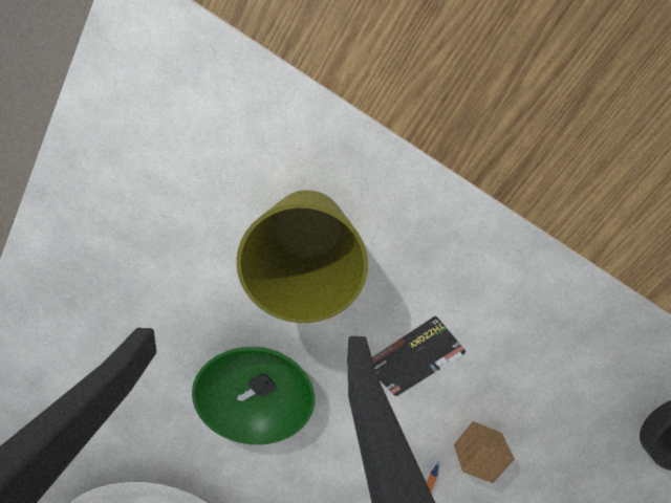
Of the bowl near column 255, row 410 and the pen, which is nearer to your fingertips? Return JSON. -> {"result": "bowl"}
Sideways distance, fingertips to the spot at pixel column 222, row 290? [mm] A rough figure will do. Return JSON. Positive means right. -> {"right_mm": -76}
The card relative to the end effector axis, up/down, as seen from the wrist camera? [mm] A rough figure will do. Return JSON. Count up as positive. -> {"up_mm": -171}
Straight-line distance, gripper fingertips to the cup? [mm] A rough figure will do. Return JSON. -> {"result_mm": 234}
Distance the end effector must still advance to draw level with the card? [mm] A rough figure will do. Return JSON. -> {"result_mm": 236}
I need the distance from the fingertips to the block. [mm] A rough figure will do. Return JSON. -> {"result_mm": 370}
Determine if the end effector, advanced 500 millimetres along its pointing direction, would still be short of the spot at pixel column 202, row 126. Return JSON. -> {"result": false}
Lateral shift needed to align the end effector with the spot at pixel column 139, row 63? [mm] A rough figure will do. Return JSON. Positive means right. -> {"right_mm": -118}
